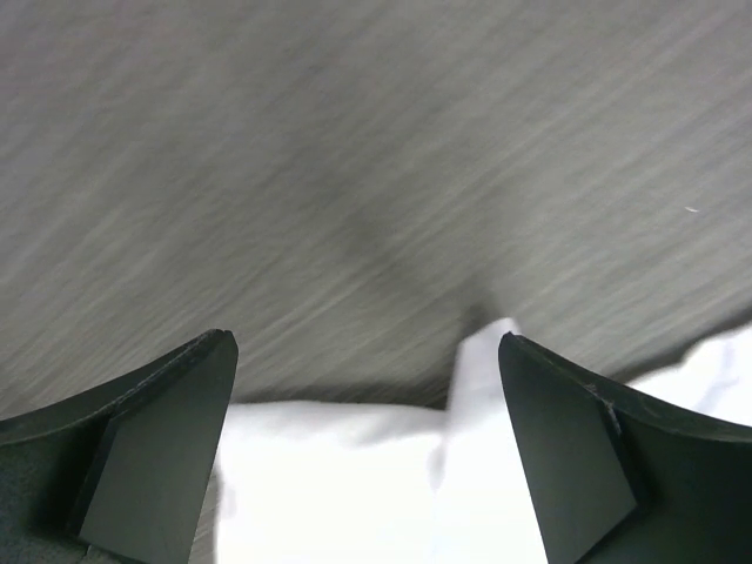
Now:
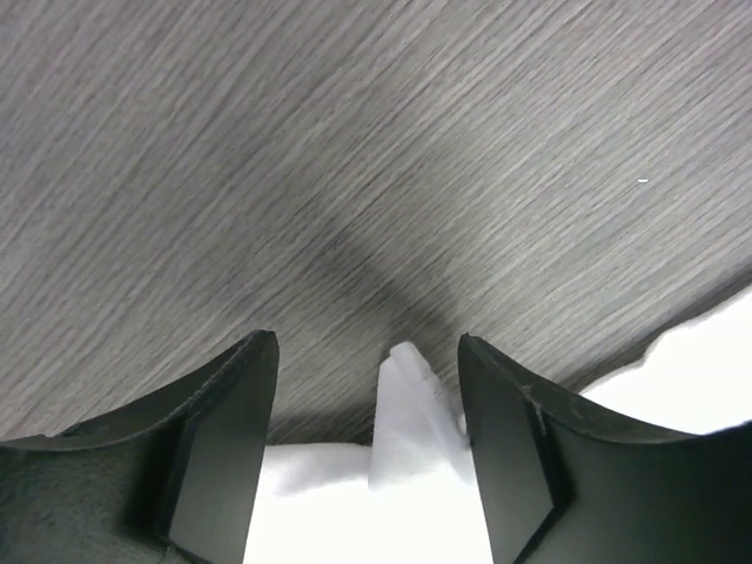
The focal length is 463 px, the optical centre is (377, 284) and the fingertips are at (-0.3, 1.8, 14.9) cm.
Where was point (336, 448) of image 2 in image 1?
[413, 410]
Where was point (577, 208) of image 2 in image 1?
[632, 227]
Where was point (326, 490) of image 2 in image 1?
[400, 445]
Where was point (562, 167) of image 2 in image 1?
[621, 192]
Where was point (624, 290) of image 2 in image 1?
[669, 301]
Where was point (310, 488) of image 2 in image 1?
[388, 440]
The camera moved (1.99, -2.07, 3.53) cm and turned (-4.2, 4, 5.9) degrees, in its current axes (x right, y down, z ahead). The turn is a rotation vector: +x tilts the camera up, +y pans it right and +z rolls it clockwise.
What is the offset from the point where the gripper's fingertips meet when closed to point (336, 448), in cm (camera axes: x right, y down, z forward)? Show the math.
In image 1: (413, 410)
Lens distortion: small
Corrected for the turn = (413, 410) rotated by (4.2, -4, -5.9) degrees = (391, 371)
Disparity in y = 371 - 448 = -77 px
Pixels from centre = 371 - 284 = 87 px
Depth = (focal length * move down - pixels from centre * move ahead) / disparity = (463 * (-2.07) - 87 * 3.53) / (-77) = (-958.41 - 307.11) / (-77) = -1265.52 / (-77) = 16.4 cm
Right of the camera = (x - centre x) * depth / focal length = (336 - 377) * 16.4 / 463 = -1.5 cm
Down from the camera = (y - centre y) * depth / focal length = (448 - 284) * 16.4 / 463 = 5.8 cm
From the fingertips = (right, down, depth) - fingertips = (-1.5, 5.8, 16.4) - (-0.3, 1.8, 14.9) = (-1.2, 4.0, 1.5) cm
Between the fingers? no
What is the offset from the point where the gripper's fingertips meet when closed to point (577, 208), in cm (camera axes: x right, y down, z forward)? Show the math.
In image 1: (632, 227)
Lens distortion: small
Corrected for the turn = (632, 227) rotated by (4.2, -4, -5.9) degrees = (586, 171)
Disparity in y = 171 - 208 = -37 px
Pixels from centre = 171 - 284 = -113 px
Depth = (focal length * move down - pixels from centre * move ahead) / disparity = (463 * (-2.07) - (-113) * 3.53) / (-37) = (-958.41 - (-398.89)) / (-37) = -559.52 / (-37) = 15.1 cm
Right of the camera = (x - centre x) * depth / focal length = (577 - 377) * 15.1 / 463 = 6.5 cm
Down from the camera = (y - centre y) * depth / focal length = (208 - 284) * 15.1 / 463 = -2.5 cm
From the fingertips = (right, down, depth) - fingertips = (6.5, -2.5, 15.1) - (-0.3, 1.8, 14.9) = (6.8, -4.3, 0.2) cm
Between the fingers? no
